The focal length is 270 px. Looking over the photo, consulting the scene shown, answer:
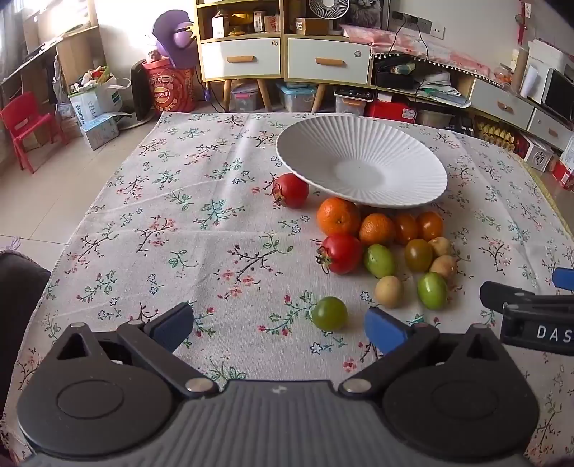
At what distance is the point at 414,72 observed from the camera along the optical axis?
3.069 ft

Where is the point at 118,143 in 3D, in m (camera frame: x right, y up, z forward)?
(-0.816, 0.523, 1.118)

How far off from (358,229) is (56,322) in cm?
33.0

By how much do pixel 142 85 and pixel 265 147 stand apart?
119.5 centimetres

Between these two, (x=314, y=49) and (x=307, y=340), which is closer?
(x=307, y=340)

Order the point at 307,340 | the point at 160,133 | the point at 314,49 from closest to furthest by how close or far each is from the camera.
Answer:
the point at 307,340 → the point at 160,133 → the point at 314,49

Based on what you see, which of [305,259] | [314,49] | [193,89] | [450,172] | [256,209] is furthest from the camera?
[193,89]

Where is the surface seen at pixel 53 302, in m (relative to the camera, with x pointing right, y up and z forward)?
(-0.252, -0.063, 0.215)

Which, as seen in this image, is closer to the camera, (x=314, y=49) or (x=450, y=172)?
(x=450, y=172)

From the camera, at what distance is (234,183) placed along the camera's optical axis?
1.040 feet

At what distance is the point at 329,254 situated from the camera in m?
0.224

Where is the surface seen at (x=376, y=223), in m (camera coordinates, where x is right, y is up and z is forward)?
(0.090, 0.021, 0.235)

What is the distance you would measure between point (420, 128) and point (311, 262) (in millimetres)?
385

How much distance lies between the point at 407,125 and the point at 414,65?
0.796 metres

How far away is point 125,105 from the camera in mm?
1248

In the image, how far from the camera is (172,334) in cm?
11.1

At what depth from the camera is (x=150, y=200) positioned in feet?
1.010

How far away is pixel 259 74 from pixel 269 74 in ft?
0.140

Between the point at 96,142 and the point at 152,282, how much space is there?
134.1cm

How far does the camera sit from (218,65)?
1.003 m

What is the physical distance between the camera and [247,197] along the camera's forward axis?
304mm

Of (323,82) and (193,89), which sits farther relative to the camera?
(193,89)

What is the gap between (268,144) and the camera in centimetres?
37.1
